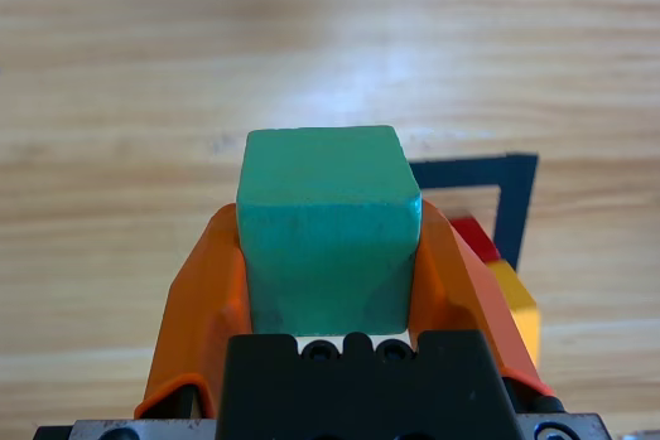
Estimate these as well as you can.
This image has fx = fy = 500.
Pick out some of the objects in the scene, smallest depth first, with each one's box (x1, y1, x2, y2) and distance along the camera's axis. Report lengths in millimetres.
1. yellow block: [487, 260, 540, 366], 231 mm
2. red block: [449, 217, 501, 263], 290 mm

